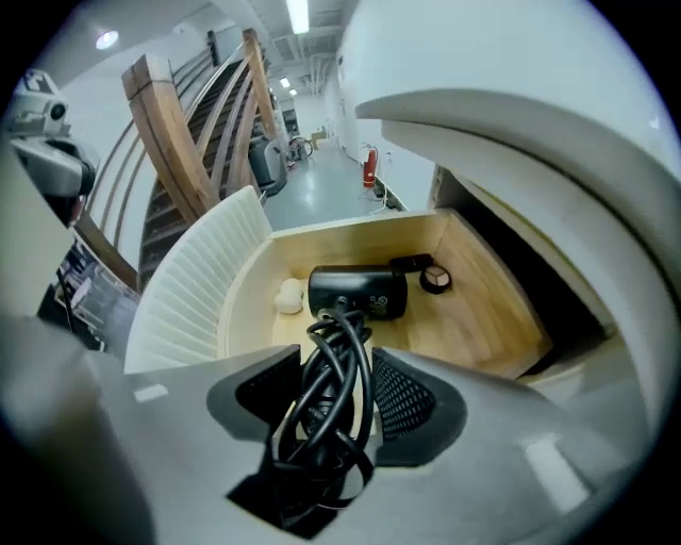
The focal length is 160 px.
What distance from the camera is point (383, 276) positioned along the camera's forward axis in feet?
0.603

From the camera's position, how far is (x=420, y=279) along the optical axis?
0.255 metres

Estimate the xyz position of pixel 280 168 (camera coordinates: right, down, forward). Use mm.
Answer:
(-787, -1389, 1969)

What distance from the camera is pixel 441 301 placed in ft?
0.747

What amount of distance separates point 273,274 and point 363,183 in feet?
6.217

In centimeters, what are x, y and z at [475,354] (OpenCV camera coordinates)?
(19.4, 12.2, 16.7)

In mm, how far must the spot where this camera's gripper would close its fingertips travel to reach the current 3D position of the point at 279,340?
158

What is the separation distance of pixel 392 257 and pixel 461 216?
12.9 cm

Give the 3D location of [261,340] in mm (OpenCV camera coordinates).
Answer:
(-103, 99, 197)

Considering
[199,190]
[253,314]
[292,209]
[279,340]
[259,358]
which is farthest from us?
[292,209]

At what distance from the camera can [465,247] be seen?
192 millimetres

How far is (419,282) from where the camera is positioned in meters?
0.256

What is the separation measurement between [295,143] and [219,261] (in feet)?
12.639

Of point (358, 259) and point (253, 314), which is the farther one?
point (358, 259)

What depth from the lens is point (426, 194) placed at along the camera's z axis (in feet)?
2.966

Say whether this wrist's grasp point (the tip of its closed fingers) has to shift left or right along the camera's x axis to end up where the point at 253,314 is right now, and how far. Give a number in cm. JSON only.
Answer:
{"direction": "left", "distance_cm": 10.2}

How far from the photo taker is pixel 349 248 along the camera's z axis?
9.70 inches

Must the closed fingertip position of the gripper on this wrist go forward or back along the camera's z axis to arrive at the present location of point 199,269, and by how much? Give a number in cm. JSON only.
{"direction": "forward", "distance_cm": 2.1}

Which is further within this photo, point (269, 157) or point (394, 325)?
point (269, 157)

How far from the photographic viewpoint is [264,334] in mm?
210

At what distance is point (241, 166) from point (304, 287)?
5.326ft

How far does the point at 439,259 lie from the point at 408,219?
0.348 ft

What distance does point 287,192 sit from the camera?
196.0 cm

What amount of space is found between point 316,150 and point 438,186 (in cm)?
435.8

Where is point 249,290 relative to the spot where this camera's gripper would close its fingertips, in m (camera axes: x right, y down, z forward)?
(-0.104, -0.025, 0.082)

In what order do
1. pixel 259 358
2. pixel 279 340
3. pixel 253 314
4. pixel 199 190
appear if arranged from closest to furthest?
pixel 259 358 < pixel 253 314 < pixel 279 340 < pixel 199 190

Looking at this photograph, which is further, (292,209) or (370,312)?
(292,209)
